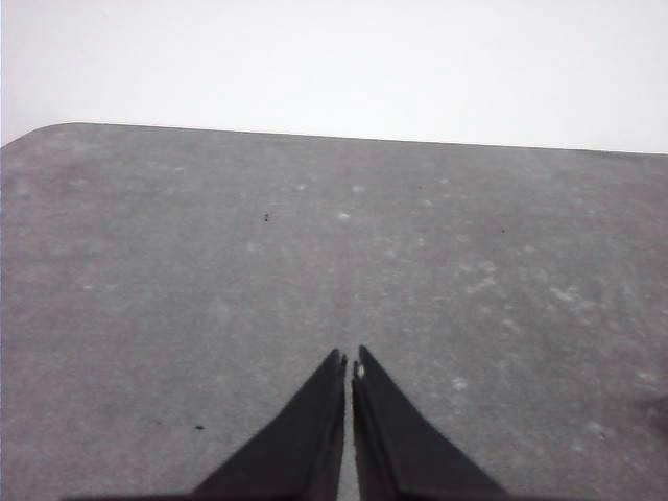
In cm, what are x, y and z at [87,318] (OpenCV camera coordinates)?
(-17.7, 4.7, 32.4)

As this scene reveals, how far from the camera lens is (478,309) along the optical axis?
0.361 m

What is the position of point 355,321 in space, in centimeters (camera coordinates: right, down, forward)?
(0.6, 5.2, 33.9)

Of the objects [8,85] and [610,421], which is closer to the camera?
[610,421]

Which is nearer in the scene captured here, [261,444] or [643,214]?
[261,444]

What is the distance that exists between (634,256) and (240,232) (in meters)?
0.370

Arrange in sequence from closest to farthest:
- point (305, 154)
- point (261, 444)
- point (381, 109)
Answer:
point (261, 444) → point (305, 154) → point (381, 109)

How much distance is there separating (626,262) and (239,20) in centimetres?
54.3

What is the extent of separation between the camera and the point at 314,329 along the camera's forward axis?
0.329 meters

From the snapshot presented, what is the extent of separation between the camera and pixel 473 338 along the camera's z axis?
1.089 feet

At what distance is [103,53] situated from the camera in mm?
650

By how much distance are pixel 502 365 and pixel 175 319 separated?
222 millimetres

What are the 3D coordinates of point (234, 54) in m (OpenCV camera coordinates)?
(-0.155, -0.267, 0.652)

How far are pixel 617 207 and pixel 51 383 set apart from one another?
0.569m

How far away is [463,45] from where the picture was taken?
650 mm

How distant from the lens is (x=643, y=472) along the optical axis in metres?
0.245

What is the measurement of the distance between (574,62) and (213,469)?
2.236 feet

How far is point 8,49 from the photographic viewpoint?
64.4 cm

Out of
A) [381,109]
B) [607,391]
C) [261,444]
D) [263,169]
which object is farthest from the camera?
[381,109]

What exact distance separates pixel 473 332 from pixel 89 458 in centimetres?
24.4

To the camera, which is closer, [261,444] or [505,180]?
[261,444]

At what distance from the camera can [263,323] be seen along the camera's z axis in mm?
332

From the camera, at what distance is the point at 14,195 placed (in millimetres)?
479
